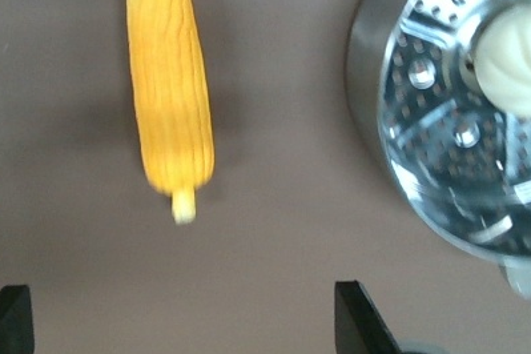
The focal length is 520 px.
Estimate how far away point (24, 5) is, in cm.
35.2
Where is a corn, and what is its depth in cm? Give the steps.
Pixel: (167, 60)
Endpoints: (132, 74), (202, 66)
Size in the image = √((202 - 132)² + (74 - 66)²) = 70 px
Physical size ≈ 4.6 cm
Distance from the camera = focal length × physical size / size in the image = 520 × 4.6 / 70 = 34.2 cm
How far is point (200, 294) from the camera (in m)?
0.43
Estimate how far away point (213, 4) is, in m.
0.35
